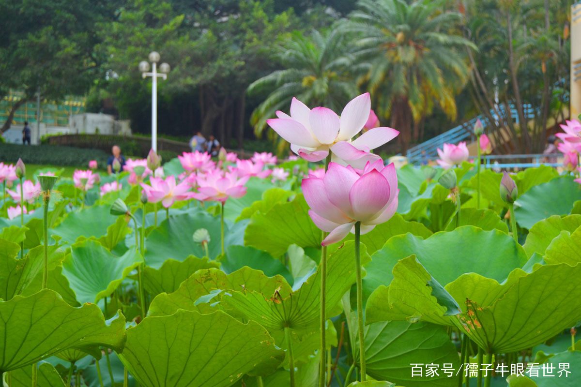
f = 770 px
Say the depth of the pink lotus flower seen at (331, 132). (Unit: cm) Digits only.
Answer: 170.7
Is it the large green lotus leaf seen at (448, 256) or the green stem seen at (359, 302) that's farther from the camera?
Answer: large green lotus leaf
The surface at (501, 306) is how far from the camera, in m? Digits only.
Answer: 1.580
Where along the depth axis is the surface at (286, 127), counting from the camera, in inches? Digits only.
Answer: 66.9
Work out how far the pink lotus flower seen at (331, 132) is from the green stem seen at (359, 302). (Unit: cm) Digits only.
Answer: 39.2
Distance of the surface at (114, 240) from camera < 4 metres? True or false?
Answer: True
